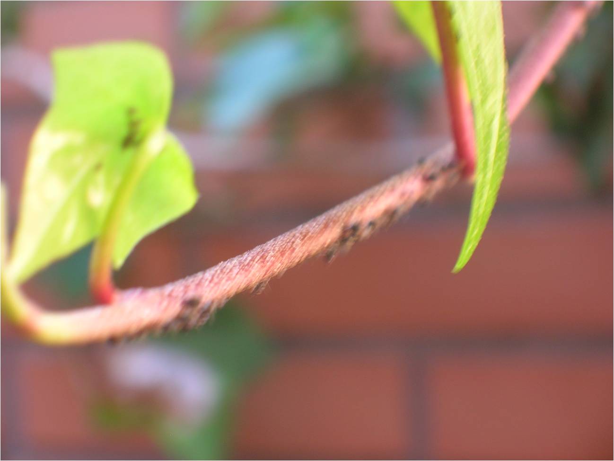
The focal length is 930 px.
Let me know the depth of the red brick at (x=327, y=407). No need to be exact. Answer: It's 48 cm away.
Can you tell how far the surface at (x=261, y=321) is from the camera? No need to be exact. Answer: 48 cm or so.
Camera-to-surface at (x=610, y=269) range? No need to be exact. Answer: Somewhere near 42 cm.
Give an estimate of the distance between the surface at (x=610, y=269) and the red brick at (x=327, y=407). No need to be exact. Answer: It comes to 16 cm.
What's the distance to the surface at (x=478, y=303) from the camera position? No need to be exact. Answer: Approximately 45 cm.
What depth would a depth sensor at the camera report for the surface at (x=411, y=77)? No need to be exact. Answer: Around 40 cm.
